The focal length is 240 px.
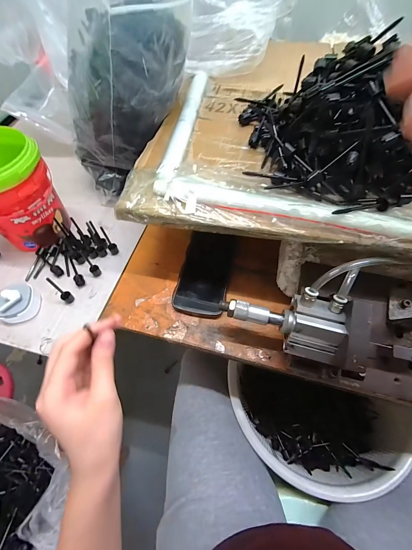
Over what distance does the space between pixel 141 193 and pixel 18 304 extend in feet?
0.809

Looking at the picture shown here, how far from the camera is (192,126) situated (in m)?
0.372

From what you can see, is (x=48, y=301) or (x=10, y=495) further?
(x=10, y=495)

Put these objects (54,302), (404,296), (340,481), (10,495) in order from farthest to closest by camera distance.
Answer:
(10,495)
(340,481)
(54,302)
(404,296)

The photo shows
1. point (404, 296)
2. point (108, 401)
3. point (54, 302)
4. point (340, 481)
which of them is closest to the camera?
point (108, 401)

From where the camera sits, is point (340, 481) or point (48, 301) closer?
point (48, 301)

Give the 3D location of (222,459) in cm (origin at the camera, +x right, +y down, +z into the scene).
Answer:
(2.6, 29.5, 39.1)

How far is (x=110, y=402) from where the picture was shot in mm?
212

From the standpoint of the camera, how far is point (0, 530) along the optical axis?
51.3 centimetres

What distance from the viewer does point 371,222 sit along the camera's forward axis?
0.255 meters

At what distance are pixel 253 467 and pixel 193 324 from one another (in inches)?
10.44

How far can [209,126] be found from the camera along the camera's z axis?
385 millimetres

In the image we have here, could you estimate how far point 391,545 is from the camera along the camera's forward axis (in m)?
0.329

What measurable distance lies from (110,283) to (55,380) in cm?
22.0

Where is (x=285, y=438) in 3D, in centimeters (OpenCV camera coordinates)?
(16.2, 33.2, 49.7)

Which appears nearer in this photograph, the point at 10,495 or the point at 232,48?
the point at 232,48

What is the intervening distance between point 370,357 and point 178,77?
481mm

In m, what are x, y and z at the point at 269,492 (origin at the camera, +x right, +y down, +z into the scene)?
(0.102, 0.348, 0.391)

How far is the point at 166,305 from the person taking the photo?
37.7cm

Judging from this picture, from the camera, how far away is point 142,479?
869 mm

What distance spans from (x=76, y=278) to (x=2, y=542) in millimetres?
601

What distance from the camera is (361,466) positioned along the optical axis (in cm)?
45.1

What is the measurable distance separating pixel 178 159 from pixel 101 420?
30.7 cm
